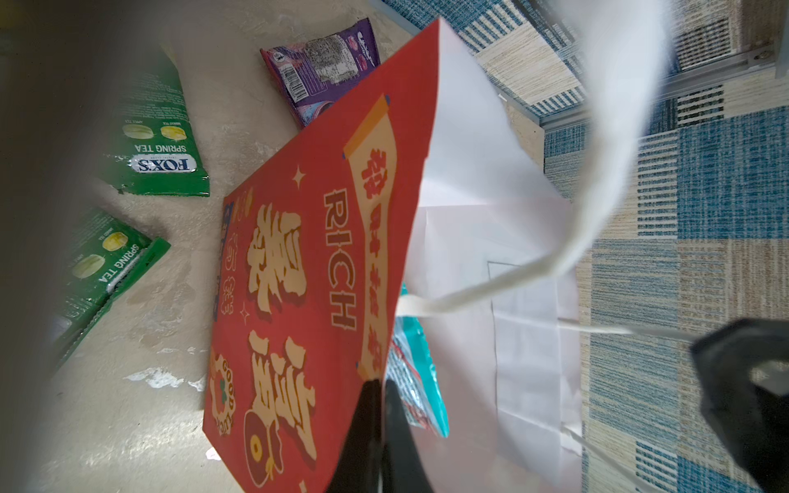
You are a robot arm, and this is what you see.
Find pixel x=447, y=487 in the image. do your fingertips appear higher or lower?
higher
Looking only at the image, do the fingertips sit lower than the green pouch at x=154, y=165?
yes
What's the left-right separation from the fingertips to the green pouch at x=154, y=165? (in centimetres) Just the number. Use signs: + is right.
-18.3
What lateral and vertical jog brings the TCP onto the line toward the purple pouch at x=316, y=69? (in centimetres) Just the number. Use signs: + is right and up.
[-6.8, 10.8]
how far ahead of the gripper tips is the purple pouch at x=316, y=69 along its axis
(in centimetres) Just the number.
30.4
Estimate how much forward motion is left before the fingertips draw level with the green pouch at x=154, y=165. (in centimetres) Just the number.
17.0
